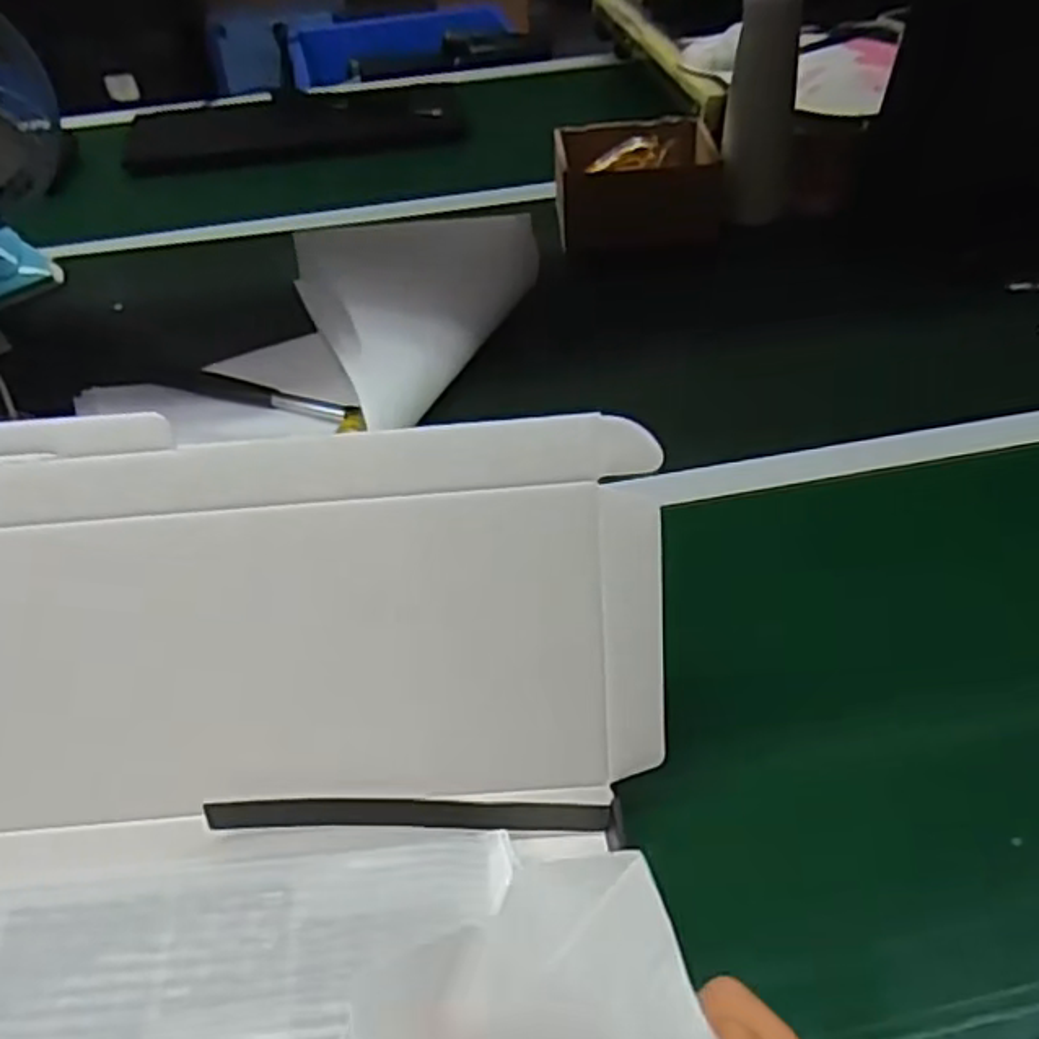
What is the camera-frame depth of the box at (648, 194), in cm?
95.1
